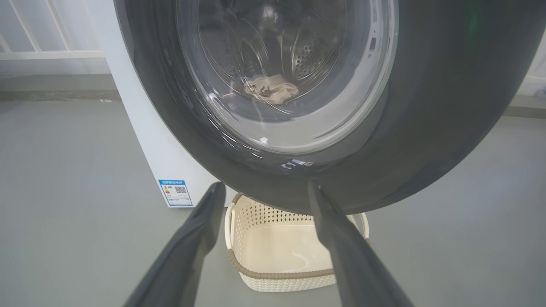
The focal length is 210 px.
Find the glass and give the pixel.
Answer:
[273,87]

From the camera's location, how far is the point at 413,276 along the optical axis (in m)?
0.49

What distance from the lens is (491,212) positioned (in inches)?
25.80

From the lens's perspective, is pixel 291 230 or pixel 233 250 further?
pixel 291 230

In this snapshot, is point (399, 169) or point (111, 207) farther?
point (111, 207)

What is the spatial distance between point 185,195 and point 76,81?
111.9 cm

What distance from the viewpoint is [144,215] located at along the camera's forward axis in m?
0.59

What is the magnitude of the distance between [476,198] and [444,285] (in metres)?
0.41

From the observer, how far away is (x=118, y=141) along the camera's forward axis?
83.2cm

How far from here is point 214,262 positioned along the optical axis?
50.2 centimetres

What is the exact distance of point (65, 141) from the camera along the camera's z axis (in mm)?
804

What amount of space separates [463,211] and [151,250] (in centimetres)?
93.4

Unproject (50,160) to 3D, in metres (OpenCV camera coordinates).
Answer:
(-0.830, 0.045, 0.727)

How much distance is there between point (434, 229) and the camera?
1.959 feet

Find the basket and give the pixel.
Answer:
[281, 272]

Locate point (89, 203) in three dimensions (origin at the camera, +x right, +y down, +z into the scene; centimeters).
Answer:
(-56.4, 16.6, 61.0)

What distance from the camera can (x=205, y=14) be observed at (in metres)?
0.33

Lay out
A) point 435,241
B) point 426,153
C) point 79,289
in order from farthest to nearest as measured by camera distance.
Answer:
1. point 435,241
2. point 79,289
3. point 426,153

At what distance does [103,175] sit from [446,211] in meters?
1.15
